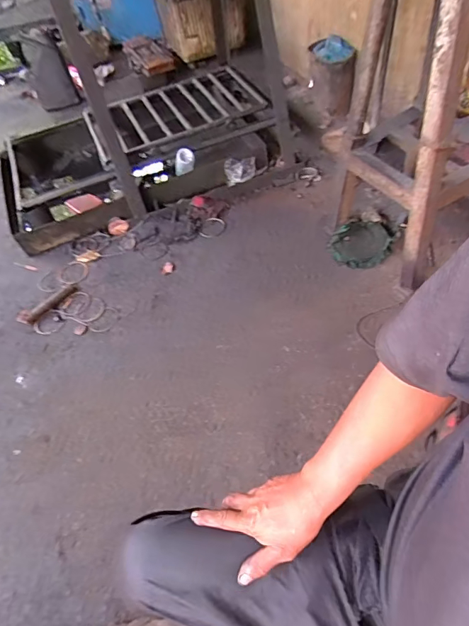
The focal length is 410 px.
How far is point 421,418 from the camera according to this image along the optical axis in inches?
15.66

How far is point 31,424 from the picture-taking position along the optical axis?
118.9cm

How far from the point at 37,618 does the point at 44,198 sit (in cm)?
129.5

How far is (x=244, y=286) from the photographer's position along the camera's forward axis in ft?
4.57

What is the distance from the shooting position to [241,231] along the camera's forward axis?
5.115 ft

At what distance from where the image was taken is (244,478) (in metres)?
0.98

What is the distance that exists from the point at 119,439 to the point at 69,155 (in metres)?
1.41

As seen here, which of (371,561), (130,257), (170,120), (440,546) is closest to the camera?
(440,546)

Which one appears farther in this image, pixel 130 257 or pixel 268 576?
pixel 130 257

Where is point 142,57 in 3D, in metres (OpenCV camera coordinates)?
(-0.463, -1.325, 2.333)

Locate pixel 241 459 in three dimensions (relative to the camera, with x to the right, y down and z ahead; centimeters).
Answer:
(2.3, 36.8, 101.3)

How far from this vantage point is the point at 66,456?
43.65 inches

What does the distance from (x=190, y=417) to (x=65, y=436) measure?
341 millimetres

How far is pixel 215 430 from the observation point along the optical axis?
1079mm

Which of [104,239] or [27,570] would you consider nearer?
[27,570]

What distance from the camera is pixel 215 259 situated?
149.1cm

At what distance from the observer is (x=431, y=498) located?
0.34 m

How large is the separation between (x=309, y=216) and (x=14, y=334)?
1094mm

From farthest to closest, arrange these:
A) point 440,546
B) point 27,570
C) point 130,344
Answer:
point 130,344, point 27,570, point 440,546

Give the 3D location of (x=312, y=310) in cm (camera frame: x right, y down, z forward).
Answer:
(25.5, -0.4, 129.1)

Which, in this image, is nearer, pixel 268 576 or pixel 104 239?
pixel 268 576

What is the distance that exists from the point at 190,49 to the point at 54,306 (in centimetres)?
171.3

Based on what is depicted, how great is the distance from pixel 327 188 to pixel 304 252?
34.9cm
